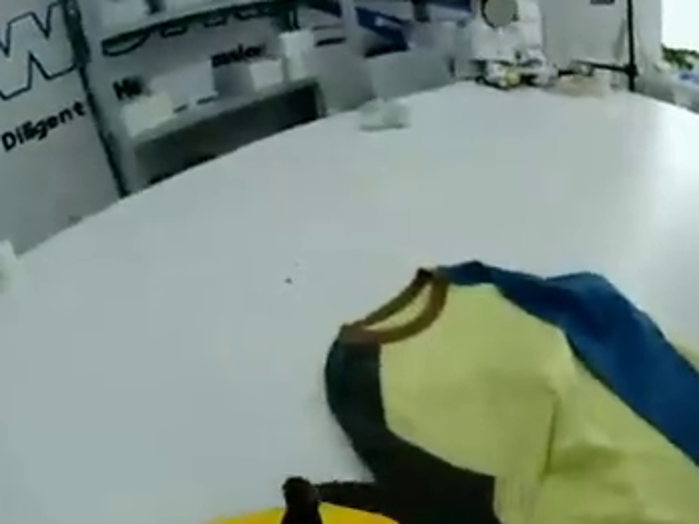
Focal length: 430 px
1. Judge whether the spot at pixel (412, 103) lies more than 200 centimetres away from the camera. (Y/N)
N
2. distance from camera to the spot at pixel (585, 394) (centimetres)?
32.9 centimetres
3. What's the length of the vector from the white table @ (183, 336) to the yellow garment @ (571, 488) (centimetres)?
42.0 centimetres
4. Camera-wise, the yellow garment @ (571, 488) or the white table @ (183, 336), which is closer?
The yellow garment
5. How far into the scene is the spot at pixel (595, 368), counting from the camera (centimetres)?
34.8 centimetres
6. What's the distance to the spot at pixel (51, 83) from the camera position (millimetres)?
1815 millimetres
